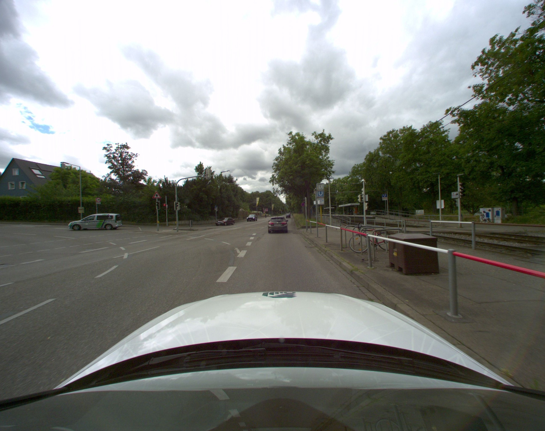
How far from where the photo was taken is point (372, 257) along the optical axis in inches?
248

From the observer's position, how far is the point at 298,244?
11.3 m

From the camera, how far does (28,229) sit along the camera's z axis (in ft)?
75.2

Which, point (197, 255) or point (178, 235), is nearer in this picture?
point (197, 255)

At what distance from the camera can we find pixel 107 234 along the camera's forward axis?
18405 mm

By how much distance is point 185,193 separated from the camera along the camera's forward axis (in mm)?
34052

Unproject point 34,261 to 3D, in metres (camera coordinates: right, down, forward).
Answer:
(-9.68, 1.88, 8.16)

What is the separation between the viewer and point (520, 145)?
44.2 ft

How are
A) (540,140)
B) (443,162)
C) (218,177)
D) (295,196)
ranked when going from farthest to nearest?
(295,196) > (218,177) > (443,162) > (540,140)

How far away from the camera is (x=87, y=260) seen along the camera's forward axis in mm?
8000

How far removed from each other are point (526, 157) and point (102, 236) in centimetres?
3236

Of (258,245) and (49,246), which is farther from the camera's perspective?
(49,246)

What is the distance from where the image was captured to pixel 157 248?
10.8m

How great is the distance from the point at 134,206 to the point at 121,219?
24.4 feet

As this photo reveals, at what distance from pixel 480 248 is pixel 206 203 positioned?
35.4 meters

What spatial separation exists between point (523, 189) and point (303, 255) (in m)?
22.2

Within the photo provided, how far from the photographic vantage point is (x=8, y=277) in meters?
5.87

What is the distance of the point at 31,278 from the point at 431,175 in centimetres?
3098

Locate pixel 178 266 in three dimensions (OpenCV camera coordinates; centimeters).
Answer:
(-313, 164, 650)

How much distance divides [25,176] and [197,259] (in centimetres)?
5360

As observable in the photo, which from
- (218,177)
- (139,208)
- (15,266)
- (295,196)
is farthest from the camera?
(295,196)

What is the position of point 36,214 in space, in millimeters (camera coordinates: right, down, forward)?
(-36072, 27, 30672)

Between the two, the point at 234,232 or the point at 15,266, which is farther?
the point at 234,232
